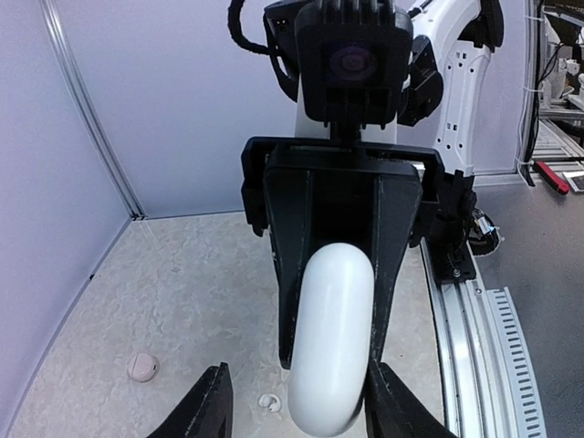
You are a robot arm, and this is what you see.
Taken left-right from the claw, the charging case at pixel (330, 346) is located 0.4 in right.
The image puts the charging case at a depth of 3.4 in.
